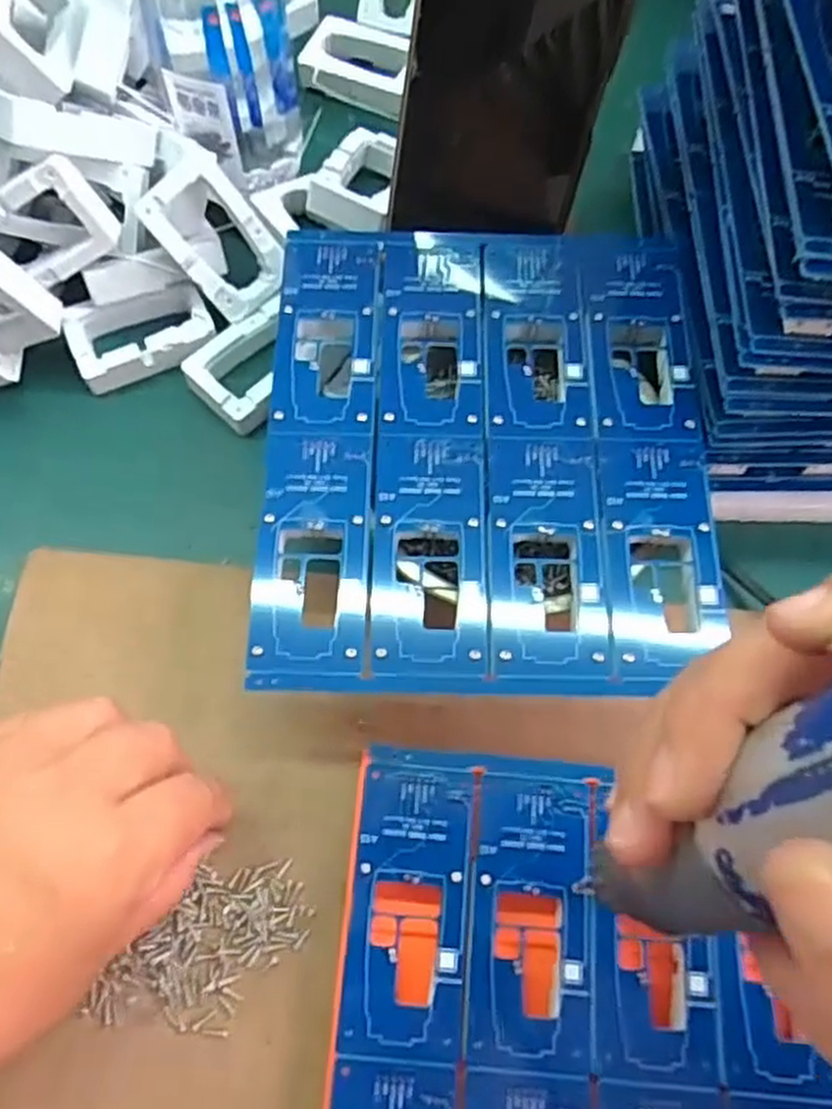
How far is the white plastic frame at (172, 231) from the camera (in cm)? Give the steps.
Endpoints: (164, 173), (269, 299)
True span ≈ 7.2 cm
Span in the image = √((269 - 164)² + (299 - 173)²) = 164 px
Focal length ≈ 780 px
Depth = focal length × true span / span in the image = 780 × 7.2 / 164 = 34.2 cm
